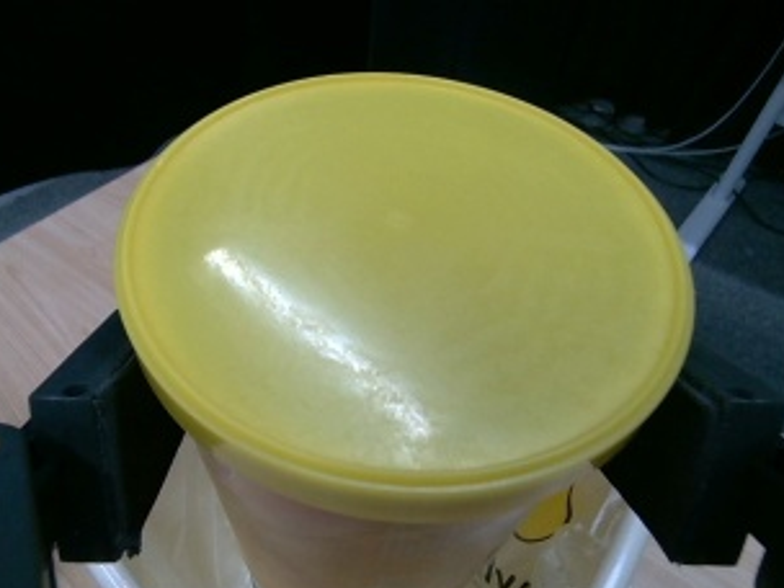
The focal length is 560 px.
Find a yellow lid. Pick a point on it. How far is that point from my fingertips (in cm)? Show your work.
Where the fingertips would meet: pixel (376, 341), depth ≈ 11.2 cm
Yellow lid: pixel (406, 290), depth ≈ 6.9 cm
Forward = object depth − fingertip depth = 6.9 − 11.2 = -4.3 cm
Right of the fingertips ≈ 0.0 cm
Down from the fingertips ≈ -0.9 cm
Straight-line distance = √(forward² + right² + down²) = √((-4.3)² + 0.0² + (-0.9)²) = 4.4 cm
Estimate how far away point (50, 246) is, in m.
0.51
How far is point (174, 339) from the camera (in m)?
0.06
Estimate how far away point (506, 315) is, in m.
0.07
